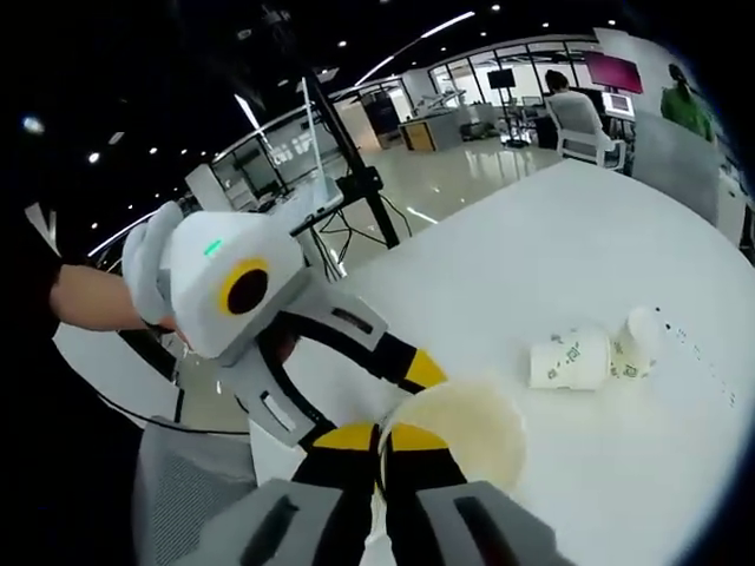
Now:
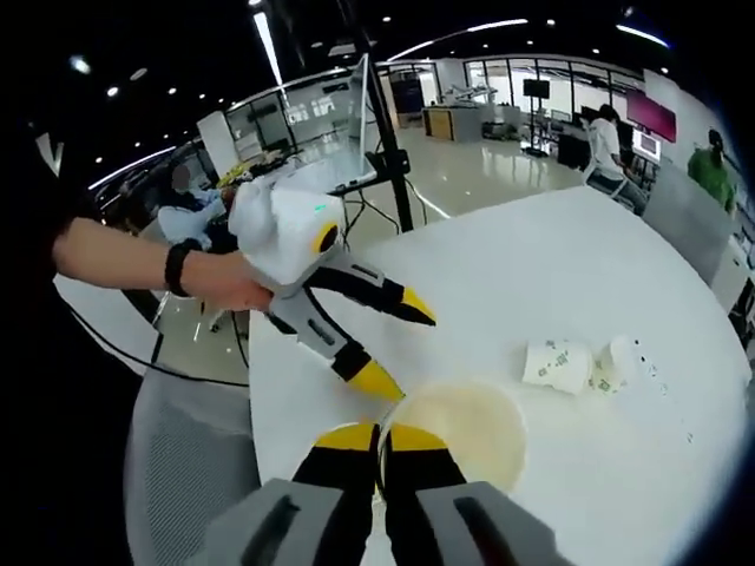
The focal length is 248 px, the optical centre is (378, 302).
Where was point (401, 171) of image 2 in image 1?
[374, 188]
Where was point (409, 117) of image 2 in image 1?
[389, 136]
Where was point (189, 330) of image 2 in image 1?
[211, 383]
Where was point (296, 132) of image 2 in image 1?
[283, 172]
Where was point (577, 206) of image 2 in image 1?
[564, 182]
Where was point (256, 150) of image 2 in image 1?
[248, 196]
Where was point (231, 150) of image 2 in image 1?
[224, 200]
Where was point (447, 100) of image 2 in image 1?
[421, 112]
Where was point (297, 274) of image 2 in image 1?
moved
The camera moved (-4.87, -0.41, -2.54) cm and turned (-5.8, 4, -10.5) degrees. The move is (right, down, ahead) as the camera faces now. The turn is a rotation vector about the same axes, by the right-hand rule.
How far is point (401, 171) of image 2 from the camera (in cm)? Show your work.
Same point in image 1: (374, 188)
Lens distortion: too large to triangulate
Depth by eye: about 54.4 cm
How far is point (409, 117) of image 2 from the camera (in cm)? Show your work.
Same point in image 1: (389, 136)
Lens distortion: too large to triangulate
Depth by eye: about 460.5 cm
